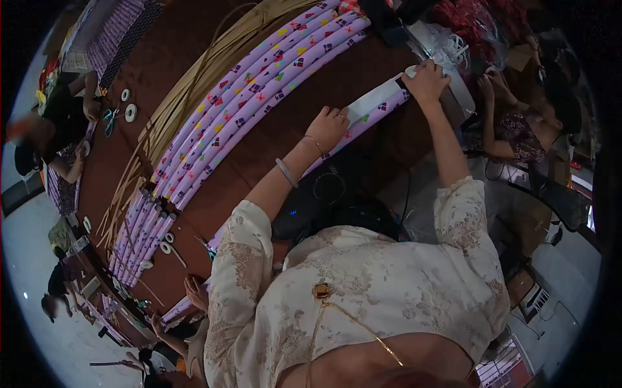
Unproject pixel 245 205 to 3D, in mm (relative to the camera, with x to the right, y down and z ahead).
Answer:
(-98, 14, 320)

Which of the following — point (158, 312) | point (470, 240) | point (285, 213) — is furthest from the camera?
point (158, 312)

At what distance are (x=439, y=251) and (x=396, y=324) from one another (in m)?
0.110

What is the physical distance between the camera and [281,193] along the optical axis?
0.348m

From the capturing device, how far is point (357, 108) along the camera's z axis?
435 mm

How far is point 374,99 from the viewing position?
1.384 ft

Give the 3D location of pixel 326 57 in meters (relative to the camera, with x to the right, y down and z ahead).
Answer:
(0.050, -0.322, 0.370)

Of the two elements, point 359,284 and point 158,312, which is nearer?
point 359,284

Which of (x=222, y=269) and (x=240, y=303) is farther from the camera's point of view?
(x=222, y=269)

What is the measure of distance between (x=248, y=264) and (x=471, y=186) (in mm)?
394

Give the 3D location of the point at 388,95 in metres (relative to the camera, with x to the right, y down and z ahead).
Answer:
(0.204, -0.252, 0.412)

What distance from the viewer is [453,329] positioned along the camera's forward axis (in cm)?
12.2

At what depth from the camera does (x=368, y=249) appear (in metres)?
0.256

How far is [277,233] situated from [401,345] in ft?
1.359

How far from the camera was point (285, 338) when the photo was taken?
0.176 metres

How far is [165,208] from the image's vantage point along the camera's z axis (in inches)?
21.04

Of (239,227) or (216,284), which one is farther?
(239,227)

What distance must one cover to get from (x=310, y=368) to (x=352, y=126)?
18.11 inches

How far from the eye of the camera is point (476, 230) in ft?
0.668

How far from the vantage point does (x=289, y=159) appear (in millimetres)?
361

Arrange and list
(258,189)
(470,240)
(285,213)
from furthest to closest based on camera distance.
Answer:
(285,213) → (258,189) → (470,240)

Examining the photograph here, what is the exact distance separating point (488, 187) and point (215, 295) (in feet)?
7.315

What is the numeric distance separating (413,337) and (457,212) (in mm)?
210
